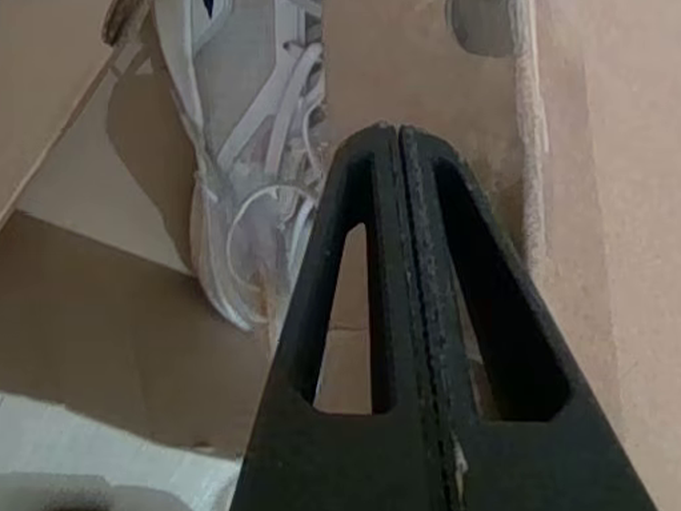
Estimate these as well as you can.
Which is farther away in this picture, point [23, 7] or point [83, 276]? Point [83, 276].
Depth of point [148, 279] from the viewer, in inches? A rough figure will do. 18 inches.
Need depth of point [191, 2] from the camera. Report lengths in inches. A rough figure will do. 14 inches.
